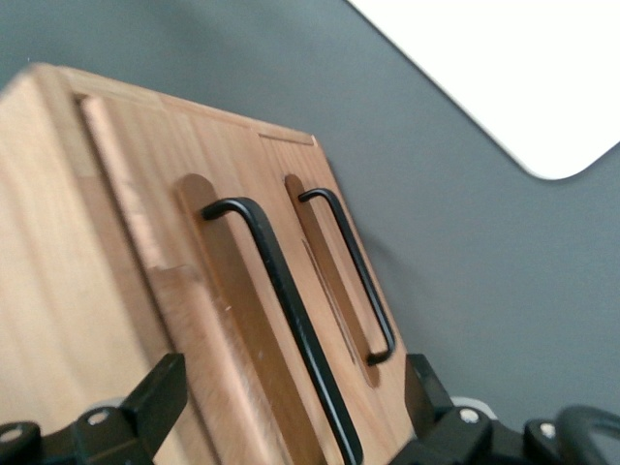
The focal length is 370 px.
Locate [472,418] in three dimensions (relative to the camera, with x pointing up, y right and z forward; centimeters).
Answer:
(-4.7, 4.0, 9.3)

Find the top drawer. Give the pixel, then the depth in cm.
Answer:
[242, 320], 19.3 cm

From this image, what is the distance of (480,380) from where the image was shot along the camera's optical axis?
425mm

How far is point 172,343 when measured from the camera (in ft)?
0.53

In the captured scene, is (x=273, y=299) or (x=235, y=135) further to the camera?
(x=235, y=135)

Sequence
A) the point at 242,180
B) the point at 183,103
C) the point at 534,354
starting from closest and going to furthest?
the point at 183,103
the point at 242,180
the point at 534,354

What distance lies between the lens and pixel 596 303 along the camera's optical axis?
1.217ft

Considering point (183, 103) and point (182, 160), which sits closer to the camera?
point (182, 160)

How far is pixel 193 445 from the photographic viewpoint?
0.15 metres

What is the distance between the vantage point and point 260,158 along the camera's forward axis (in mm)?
295

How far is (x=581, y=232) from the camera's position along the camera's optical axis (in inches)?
14.47

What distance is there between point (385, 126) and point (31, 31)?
64.0cm

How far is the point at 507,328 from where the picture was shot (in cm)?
40.6

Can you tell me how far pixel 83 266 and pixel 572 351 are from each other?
445mm

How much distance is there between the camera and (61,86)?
0.532ft

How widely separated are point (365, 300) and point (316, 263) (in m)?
0.08

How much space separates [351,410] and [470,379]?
237 mm

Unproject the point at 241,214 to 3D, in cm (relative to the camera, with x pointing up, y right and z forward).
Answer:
(1.0, -3.8, 19.6)
